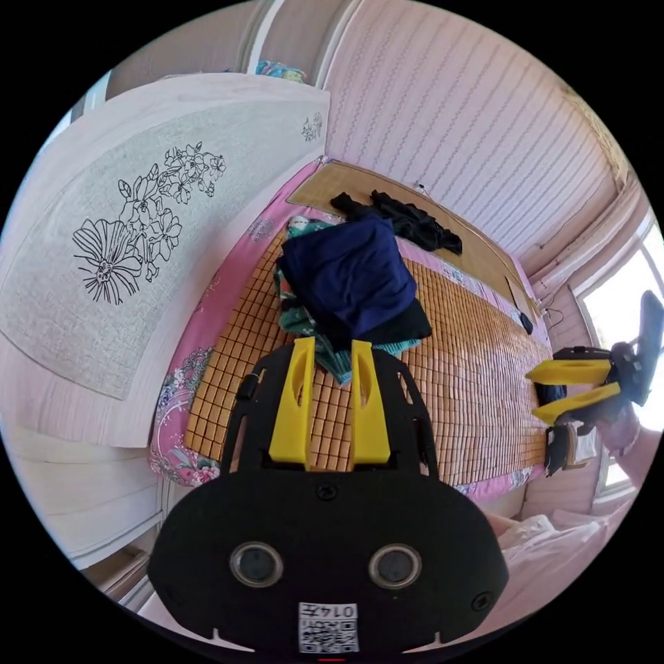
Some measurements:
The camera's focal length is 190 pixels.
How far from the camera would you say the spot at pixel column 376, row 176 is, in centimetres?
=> I'd estimate 119.8 centimetres.
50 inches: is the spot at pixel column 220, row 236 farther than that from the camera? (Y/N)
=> N
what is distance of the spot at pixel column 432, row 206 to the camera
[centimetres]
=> It's roughly 122.4 centimetres from the lens.
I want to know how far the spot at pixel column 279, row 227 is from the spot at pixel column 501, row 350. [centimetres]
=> It comes to 115.7 centimetres.
